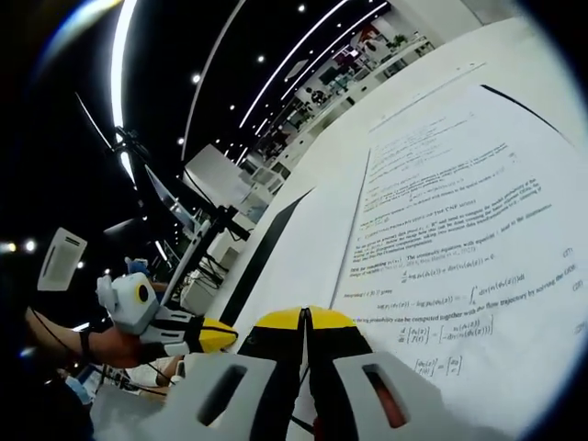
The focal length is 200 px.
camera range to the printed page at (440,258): 78 mm
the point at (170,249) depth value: 1219 mm
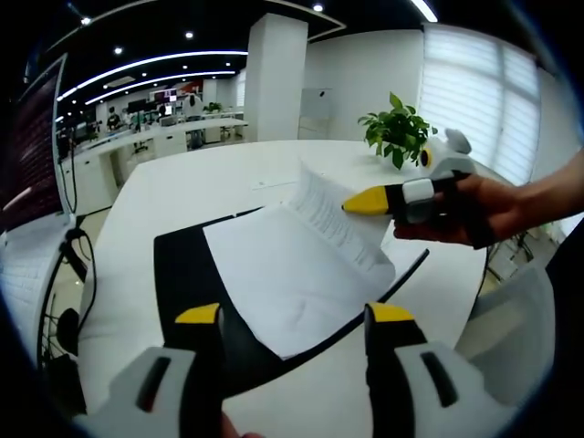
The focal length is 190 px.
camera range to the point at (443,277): 282 mm
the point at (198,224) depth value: 373 mm
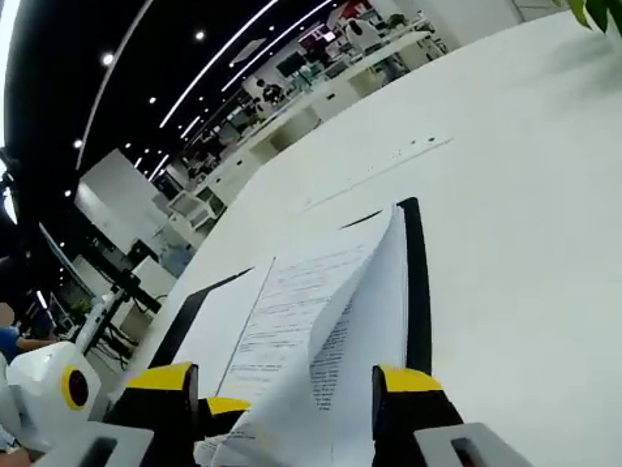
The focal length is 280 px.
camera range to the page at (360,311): 206 mm
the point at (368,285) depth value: 224 mm
